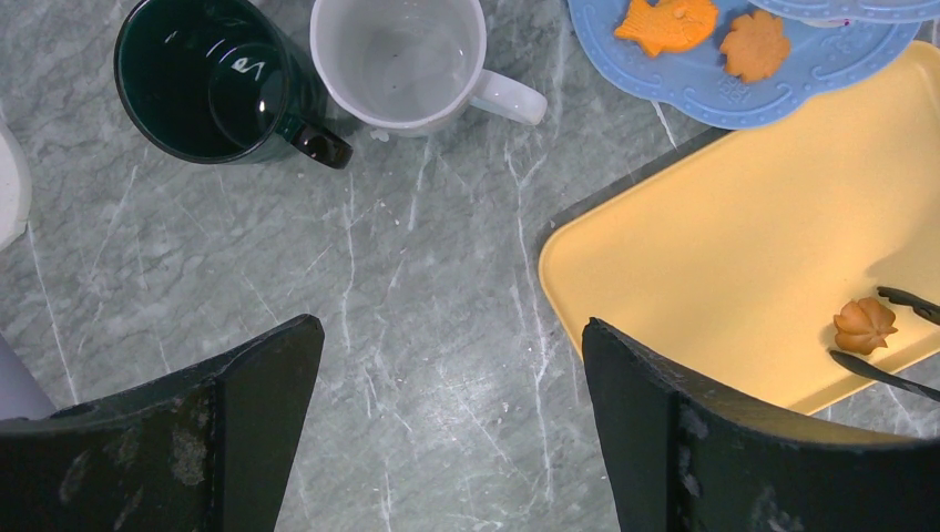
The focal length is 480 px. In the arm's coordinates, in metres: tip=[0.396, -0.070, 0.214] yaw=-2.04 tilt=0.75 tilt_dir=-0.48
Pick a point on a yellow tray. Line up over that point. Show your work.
Yellow tray: at (719, 261)
Going straight down, the gripper lands at: (457, 254)
Offset right in the picture ~ 0.193 m
Offset up in the picture ~ -0.003 m
Picture right, in the arm's axes = (cos(yaw), sin(yaw)) = (cos(-2.04), sin(-2.04)) = (-0.452, -0.892)
Picture up, in the arm's axes = (-sin(yaw), cos(yaw)) = (0.892, -0.452)
Move = offset right * picture right + offset up * picture up = 0.193 * (-0.452, -0.892) + (-0.003) * (0.892, -0.452) = (-0.090, -0.171) m
Target = tip + move = (0.396, -0.070) + (-0.090, -0.171) = (0.306, -0.241) m
Distance to move = sqrt((-0.090)**2 + (-0.171)**2) = 0.193 m
Already lined up (within 0.02 m)? 0.193 >= 0.02, so no
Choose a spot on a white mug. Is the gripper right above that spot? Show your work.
White mug: at (396, 49)
Going straight down, the gripper lands at: (457, 254)
Offset right in the picture ~ -0.041 m
Offset up in the picture ~ 0.137 m
Picture right, in the arm's axes = (cos(yaw), sin(yaw)) = (cos(-2.04), sin(-2.04)) = (-0.452, -0.892)
Picture up, in the arm's axes = (-sin(yaw), cos(yaw)) = (0.892, -0.452)
Move = offset right * picture right + offset up * picture up = -0.041 * (-0.452, -0.892) + 0.137 * (0.892, -0.452) = (0.141, -0.025) m
Target = tip + move = (0.396, -0.070) + (0.141, -0.025) = (0.537, -0.095) m
Distance to move = sqrt(0.141**2 + (-0.025)**2) = 0.143 m
Lined up (within 0.02 m)? 0.143 >= 0.02, so no
